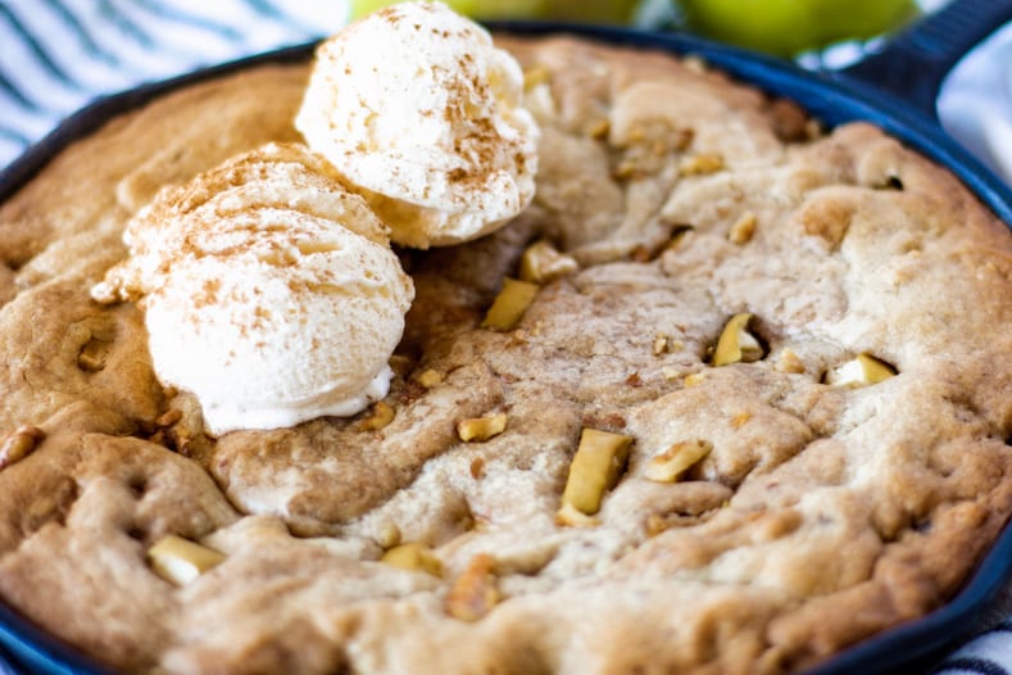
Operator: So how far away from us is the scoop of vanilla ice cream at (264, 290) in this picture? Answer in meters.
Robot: 0.399 meters
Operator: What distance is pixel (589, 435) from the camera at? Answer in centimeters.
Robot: 40.5 centimeters
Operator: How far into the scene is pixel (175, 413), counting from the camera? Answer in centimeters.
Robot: 40.9 centimeters
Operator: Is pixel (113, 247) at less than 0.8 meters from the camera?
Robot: Yes
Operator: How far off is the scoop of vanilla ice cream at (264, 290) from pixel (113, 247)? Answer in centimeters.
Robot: 6.0 centimeters
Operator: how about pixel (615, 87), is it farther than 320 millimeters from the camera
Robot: Yes
